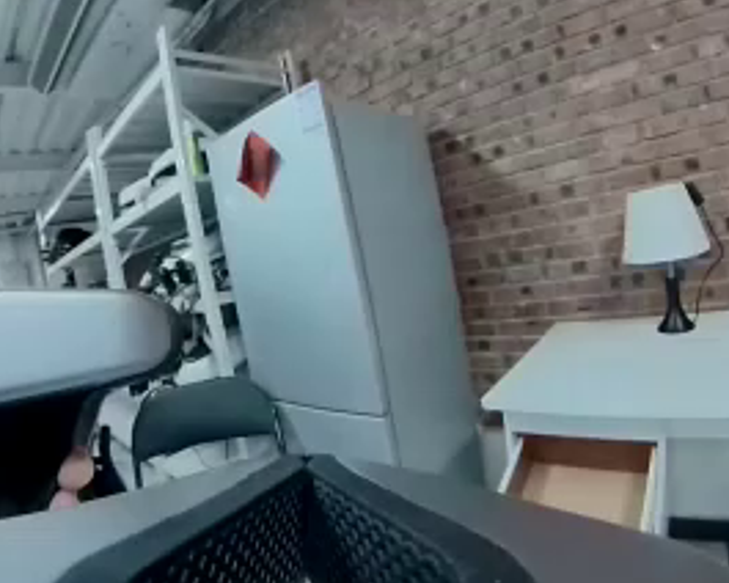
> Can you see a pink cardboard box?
No
> The drawer is how far from the camera? Round it. Tell me briefly.
Roughly 33 inches from the viewpoint.
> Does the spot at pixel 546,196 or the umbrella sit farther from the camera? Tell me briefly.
I can't find the umbrella in this picture.
